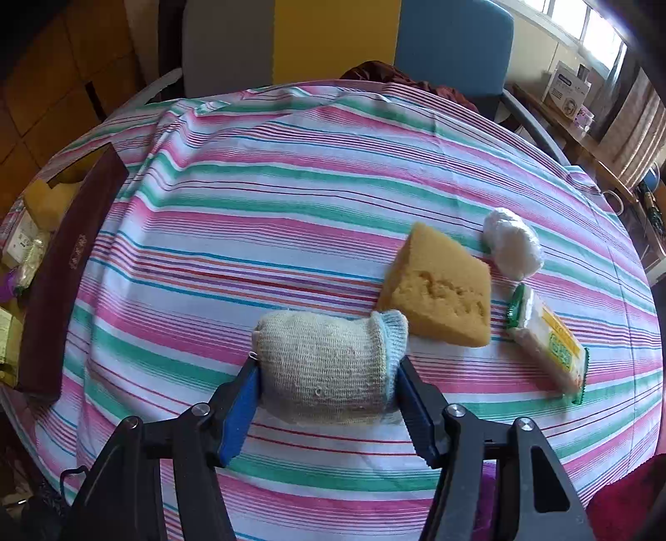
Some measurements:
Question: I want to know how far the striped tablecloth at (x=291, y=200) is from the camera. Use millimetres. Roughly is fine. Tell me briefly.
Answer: About 197mm.

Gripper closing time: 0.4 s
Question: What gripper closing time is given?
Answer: The gripper closing time given is 0.4 s.

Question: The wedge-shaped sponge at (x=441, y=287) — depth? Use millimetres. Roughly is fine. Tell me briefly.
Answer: Close to 136mm.

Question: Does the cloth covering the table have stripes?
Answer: Yes, it is striped.

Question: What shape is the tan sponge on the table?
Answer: A blocky wedge

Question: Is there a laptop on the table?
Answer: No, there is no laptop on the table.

